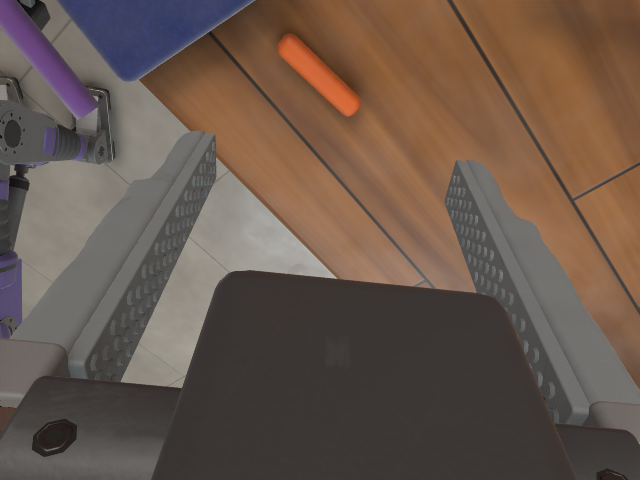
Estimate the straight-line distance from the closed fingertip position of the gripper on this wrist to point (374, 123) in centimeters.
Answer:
16.1

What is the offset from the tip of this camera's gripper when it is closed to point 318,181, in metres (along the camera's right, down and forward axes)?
(-0.006, -0.017, 0.176)

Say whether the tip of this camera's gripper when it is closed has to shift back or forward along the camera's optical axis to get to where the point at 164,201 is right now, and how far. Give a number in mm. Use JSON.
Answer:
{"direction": "back", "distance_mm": 45}

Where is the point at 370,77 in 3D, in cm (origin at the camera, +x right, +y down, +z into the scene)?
(3.1, -10.1, 30.0)

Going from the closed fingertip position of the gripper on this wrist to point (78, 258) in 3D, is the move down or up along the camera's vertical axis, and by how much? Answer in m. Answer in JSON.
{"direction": "down", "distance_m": 0.029}

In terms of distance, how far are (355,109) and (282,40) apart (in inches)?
2.33

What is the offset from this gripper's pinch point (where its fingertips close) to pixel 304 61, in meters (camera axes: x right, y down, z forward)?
(-0.014, -0.080, 0.116)

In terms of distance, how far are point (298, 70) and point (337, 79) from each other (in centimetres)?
2.4

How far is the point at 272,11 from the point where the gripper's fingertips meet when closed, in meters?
0.16

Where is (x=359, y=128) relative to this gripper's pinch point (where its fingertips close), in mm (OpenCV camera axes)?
(21, -49, 152)

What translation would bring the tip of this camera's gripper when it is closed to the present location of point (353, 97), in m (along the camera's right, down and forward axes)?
(0.016, -0.063, 0.128)

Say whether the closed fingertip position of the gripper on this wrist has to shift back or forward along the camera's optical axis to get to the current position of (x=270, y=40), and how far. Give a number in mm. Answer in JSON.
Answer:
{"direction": "forward", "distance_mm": 123}

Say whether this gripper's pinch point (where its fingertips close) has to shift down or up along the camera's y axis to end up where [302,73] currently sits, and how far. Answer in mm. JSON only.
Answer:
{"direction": "up", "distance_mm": 75}

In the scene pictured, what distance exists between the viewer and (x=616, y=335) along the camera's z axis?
0.41m

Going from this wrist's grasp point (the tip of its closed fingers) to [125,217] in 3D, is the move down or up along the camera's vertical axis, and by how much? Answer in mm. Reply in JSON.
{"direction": "down", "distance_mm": 19}

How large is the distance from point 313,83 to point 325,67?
0.038 feet

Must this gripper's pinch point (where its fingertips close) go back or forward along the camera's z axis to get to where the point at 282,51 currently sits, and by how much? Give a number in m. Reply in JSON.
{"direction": "forward", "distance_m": 0.114}

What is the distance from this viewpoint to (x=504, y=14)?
0.28 m

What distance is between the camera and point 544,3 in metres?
0.27

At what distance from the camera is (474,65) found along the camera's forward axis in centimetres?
29.2
